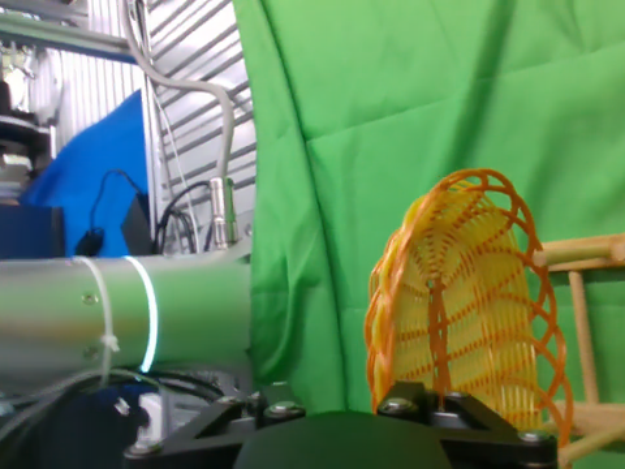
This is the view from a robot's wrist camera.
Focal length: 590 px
**Work out how far the spot at pixel (x=102, y=433) is from the camera's viewpoint. Report lengths in cm. Digits only.**
118.6

**50cm — is the spot at pixel (x=219, y=63) closer than that to the camera? Yes or no?**
no

**Say how far the spot at pixel (x=406, y=67) is from the spot at pixel (x=306, y=213). Report lengths in cm. Digits only.**
18.1

**Does the spot at pixel (x=104, y=236) lie farther from the camera than the spot at pixel (x=406, y=67)? Yes or no?**
yes

**please estimate depth for the spot at pixel (x=289, y=233)
Report lengths in cm. Digits only.**
62.6

**Does the spot at pixel (x=22, y=85) appear deeper in the image than the spot at pixel (x=306, y=213)? Yes or no?**
yes

